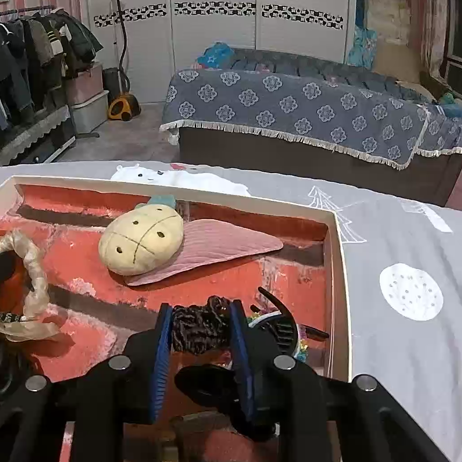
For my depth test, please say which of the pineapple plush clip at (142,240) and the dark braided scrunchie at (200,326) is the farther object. The pineapple plush clip, by depth.
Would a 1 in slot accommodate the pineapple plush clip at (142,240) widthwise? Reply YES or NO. NO.
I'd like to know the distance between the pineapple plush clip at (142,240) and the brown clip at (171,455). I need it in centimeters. It's about 11.7 cm.
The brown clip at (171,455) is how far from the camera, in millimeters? 78 mm.
